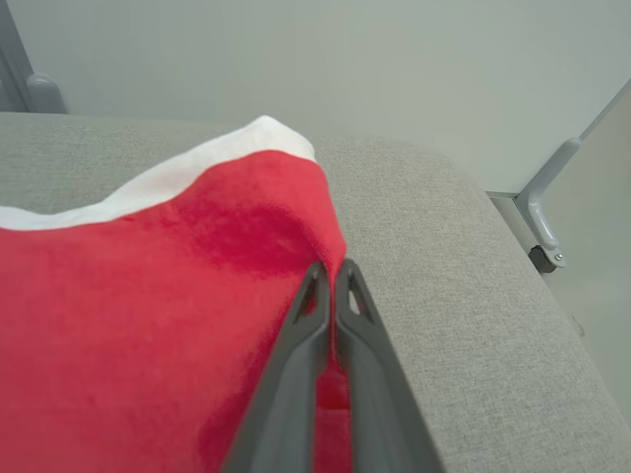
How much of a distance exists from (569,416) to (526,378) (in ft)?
0.097

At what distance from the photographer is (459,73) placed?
58.5cm

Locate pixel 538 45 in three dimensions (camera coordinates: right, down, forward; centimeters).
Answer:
(36.5, -31.2, 56.4)

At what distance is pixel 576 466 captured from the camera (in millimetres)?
177

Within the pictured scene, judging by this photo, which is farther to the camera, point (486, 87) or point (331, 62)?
point (486, 87)

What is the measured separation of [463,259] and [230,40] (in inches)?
17.24

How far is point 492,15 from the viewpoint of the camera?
517 millimetres

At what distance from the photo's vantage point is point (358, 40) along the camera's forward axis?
0.518 metres

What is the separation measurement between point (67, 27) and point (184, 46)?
0.145m

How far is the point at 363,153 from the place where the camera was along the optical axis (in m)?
0.314

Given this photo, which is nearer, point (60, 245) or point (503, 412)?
point (60, 245)

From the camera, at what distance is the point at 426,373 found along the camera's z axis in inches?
7.52

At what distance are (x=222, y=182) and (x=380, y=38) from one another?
48.9 centimetres

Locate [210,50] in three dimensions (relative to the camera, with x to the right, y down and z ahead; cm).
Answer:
(-14.7, -26.2, 49.7)

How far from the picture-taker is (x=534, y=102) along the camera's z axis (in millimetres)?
653

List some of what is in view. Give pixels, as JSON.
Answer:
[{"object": "grey frame leg", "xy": [541, 215]}]

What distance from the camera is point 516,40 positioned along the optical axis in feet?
1.808
